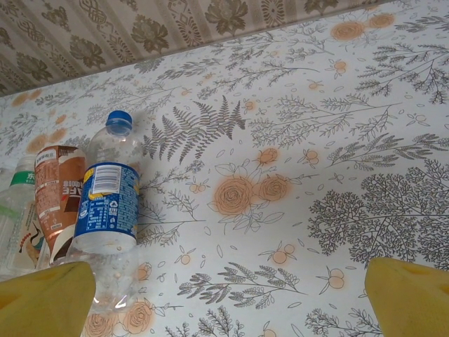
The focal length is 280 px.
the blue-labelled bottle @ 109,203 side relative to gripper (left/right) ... left
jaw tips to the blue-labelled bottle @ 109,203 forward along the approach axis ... 6 inches
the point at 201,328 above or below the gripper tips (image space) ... below
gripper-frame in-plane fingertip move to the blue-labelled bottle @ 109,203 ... left: 4 inches, then down: 3 inches
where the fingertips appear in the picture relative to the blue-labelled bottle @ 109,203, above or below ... below
